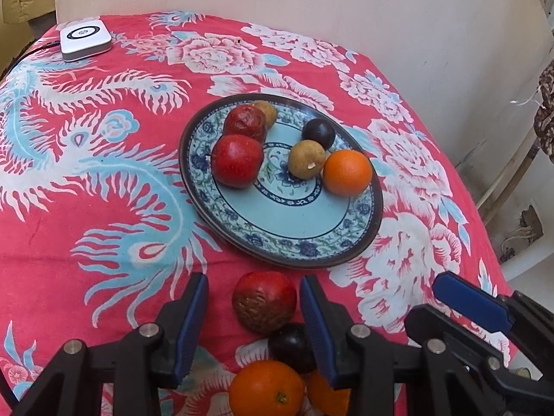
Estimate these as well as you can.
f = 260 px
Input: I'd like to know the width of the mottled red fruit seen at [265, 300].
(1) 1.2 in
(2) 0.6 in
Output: 1
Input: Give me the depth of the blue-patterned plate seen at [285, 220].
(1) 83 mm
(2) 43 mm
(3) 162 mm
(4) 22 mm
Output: 3
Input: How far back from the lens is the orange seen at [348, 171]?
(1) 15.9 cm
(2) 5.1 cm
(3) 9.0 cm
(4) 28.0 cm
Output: 1
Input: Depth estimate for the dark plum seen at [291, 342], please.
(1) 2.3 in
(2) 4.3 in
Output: 2
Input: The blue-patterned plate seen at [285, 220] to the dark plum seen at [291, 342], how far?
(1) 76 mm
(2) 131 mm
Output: 1
